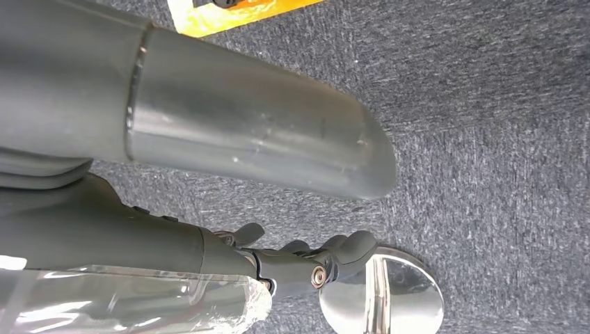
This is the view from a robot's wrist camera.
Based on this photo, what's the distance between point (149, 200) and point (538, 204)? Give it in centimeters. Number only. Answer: 95.9
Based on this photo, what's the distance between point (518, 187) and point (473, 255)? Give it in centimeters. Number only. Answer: 18.4
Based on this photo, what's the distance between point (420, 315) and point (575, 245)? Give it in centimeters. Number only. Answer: 36.2
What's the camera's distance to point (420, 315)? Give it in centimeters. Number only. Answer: 74.0
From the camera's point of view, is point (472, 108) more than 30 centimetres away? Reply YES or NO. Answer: YES
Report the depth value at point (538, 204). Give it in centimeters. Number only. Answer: 61.2
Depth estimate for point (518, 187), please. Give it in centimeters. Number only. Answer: 60.9
